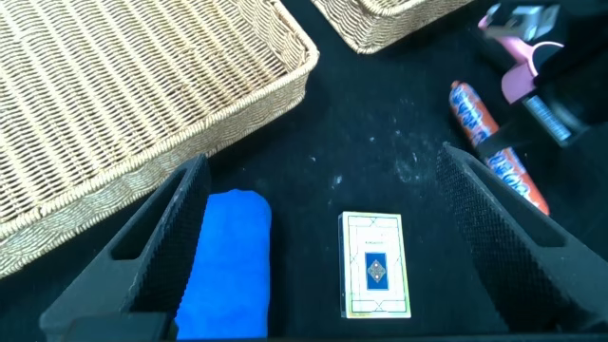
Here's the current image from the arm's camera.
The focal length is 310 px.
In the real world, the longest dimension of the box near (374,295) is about 94mm.
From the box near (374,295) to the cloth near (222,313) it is 134mm.
